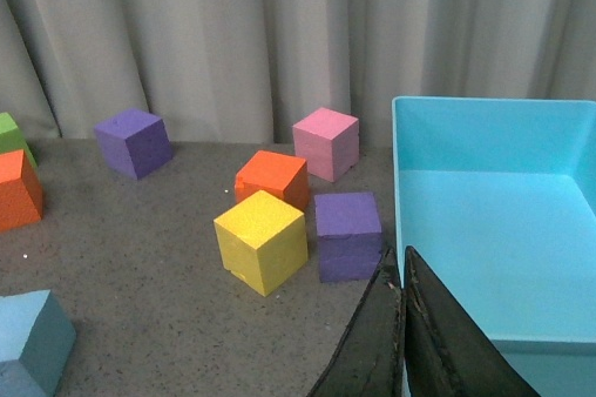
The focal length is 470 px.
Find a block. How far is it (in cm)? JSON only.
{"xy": [261, 233], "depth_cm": 40.4}
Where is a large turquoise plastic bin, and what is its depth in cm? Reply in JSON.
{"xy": [544, 219], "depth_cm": 51.3}
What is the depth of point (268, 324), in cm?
40.0
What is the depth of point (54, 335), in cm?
35.9
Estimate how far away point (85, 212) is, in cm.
53.4
